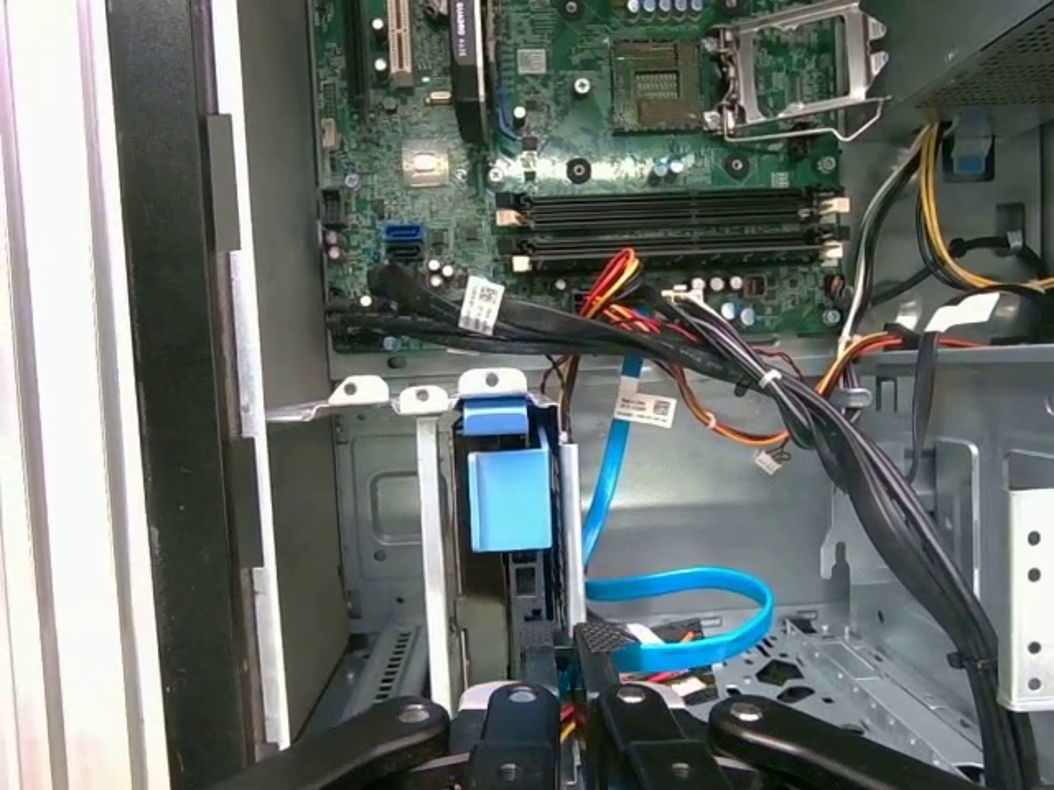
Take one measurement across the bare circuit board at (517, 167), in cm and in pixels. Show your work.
Real span ~ 24.3 cm
Endpoints: (318, 167), (837, 167)
Apparent span = 837 - 318 = 519 px
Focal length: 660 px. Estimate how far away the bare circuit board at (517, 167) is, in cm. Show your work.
Distance from the camera = focal length * real span / apparent span = 660 * 24.3 / 519 = 30.9 cm
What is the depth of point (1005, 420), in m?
0.216
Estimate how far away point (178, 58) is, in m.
0.146
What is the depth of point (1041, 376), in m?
0.199
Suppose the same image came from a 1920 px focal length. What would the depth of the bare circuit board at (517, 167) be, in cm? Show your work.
Distance from the camera = focal length * real span / apparent span = 1920 * 24.3 / 519 = 89.9 cm
